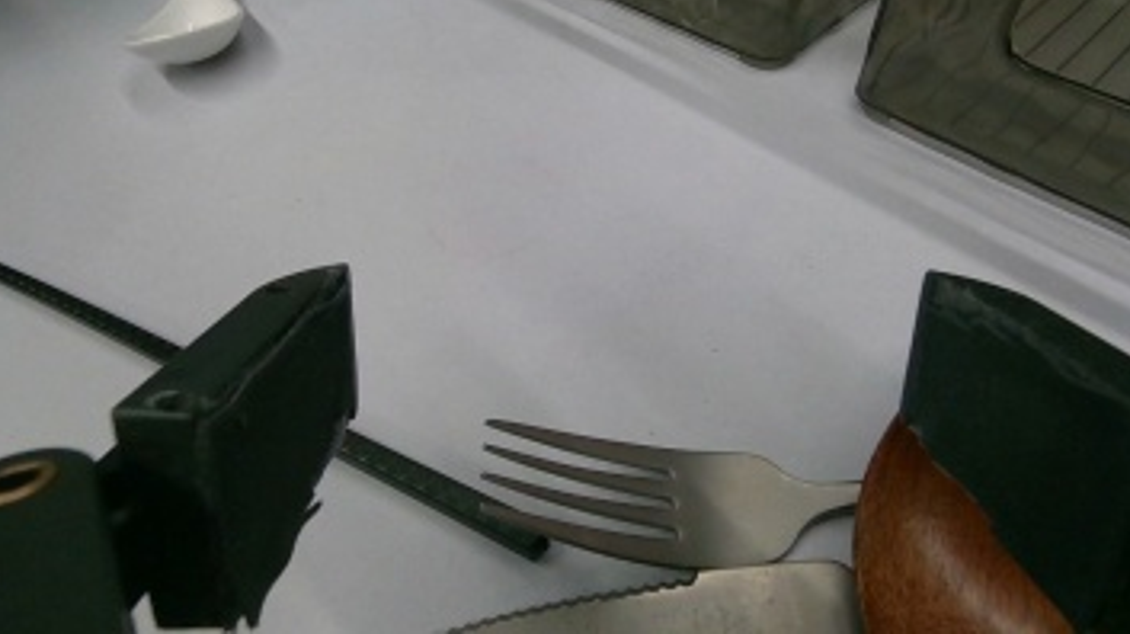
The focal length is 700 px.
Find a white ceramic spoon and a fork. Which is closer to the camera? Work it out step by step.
White ceramic spoon: at (190, 30), depth ~ 24.9 cm
Fork: at (728, 513), depth ~ 13.3 cm
Compare the depths: 13.3 < 24.9
Closer to the camera: fork
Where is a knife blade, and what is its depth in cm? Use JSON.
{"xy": [782, 597], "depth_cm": 12.2}
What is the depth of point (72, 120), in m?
0.25
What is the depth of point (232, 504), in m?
0.06
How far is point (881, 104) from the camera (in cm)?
20.2
